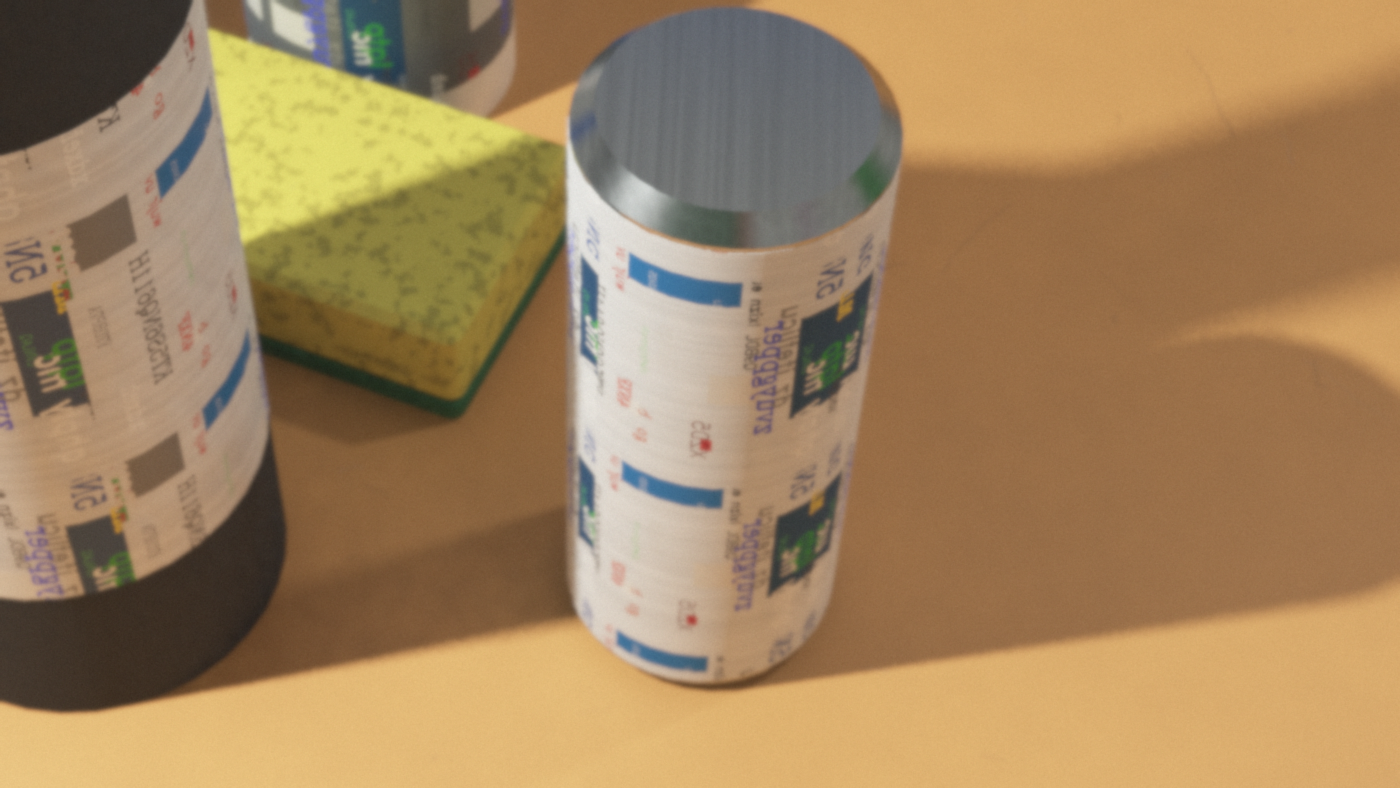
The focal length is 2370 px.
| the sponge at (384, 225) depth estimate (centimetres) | 49.3 |
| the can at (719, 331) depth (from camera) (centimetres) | 37.2 |
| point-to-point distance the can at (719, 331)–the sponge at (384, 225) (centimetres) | 14.1 |
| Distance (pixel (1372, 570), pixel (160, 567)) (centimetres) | 24.2 |
